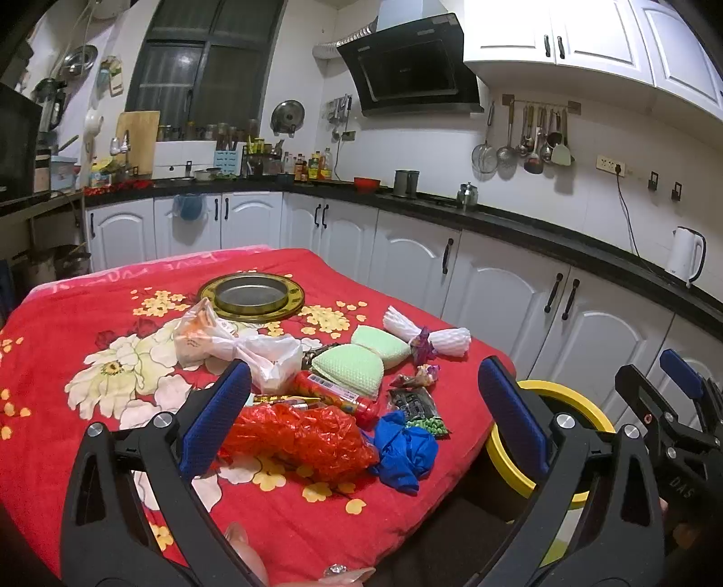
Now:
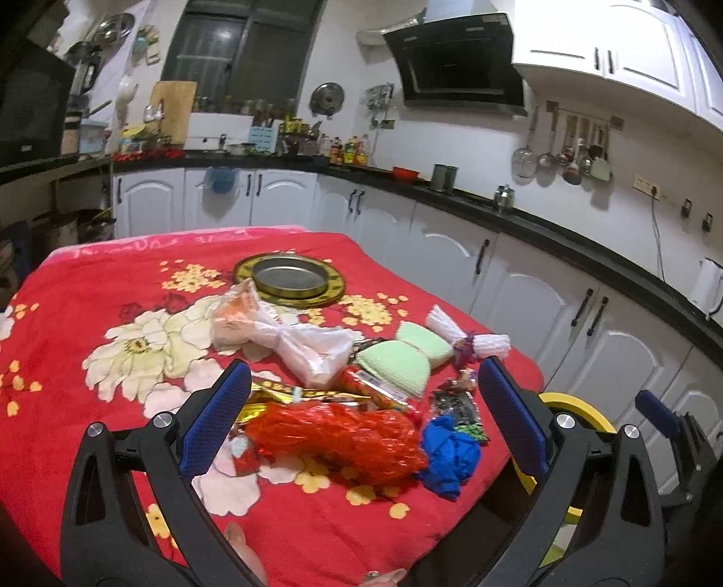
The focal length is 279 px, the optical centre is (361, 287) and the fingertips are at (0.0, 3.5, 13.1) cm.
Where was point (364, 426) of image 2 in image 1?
[305, 423]
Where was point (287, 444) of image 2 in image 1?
[239, 444]
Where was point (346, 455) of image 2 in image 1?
[294, 452]
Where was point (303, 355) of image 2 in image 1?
[256, 363]
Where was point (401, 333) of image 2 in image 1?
[355, 336]
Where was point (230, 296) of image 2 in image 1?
[190, 316]
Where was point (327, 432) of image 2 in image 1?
[272, 430]
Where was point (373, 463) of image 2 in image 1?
[317, 457]
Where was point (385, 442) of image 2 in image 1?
[324, 437]
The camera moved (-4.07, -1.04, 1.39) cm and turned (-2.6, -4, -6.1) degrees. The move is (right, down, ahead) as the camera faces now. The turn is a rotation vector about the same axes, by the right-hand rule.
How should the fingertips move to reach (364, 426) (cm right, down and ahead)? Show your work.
In image 1: (305, 423)
Lens distortion: too large to triangulate
Depth ≈ 18.0 cm
Right of the camera ≈ 0.2 cm
Down from the camera ≈ 9.9 cm
Offset = (right, down, depth) - fingertips = (0.2, 9.9, 18.0) - (0.0, 3.5, 13.1) = (0.2, 6.4, 4.9) cm
Is that point where the fingertips would close? no
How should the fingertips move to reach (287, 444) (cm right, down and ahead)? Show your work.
In image 1: (239, 444)
Lens distortion: too large to triangulate
Depth ≈ 17.7 cm
Right of the camera ≈ -5.4 cm
Down from the camera ≈ 11.6 cm
Offset = (right, down, depth) - fingertips = (-5.4, 11.6, 17.7) - (0.0, 3.5, 13.1) = (-5.4, 8.1, 4.6) cm
Is that point where the fingertips would close? no
